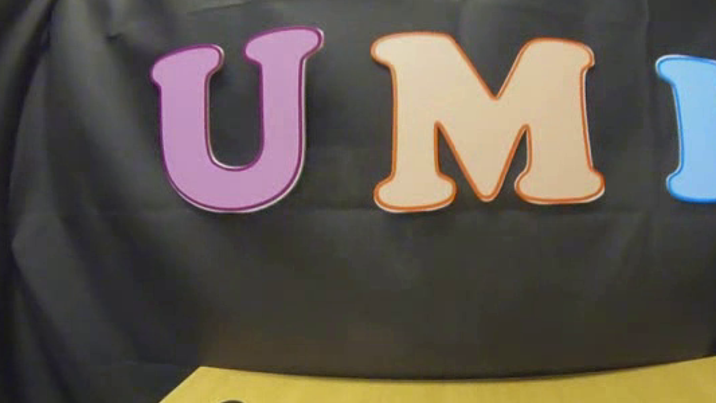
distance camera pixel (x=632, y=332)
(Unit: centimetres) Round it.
55

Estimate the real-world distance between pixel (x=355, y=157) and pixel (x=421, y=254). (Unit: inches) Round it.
7

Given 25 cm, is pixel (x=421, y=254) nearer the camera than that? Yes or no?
no

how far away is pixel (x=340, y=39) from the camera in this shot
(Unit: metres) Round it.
0.62

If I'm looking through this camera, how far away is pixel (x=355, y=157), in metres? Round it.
0.61

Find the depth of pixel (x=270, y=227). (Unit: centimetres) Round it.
65

